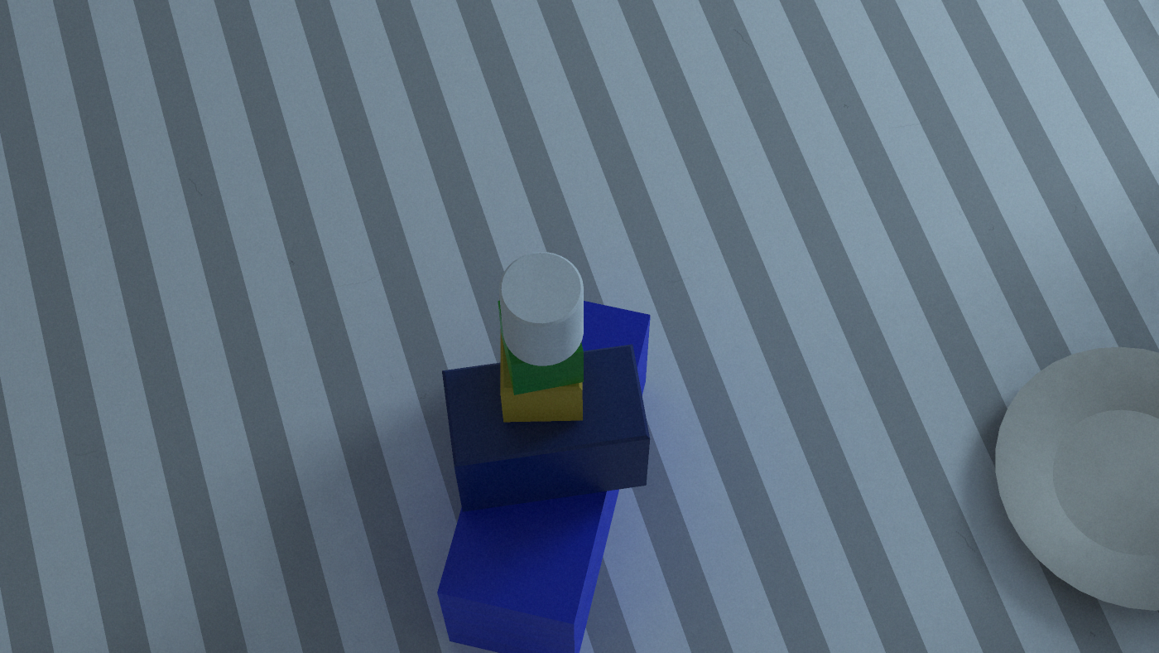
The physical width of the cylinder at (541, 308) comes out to 3.2 centimetres.
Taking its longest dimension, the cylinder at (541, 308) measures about 4.6 centimetres.
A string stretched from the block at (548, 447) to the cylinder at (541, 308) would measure 10.3 centimetres.
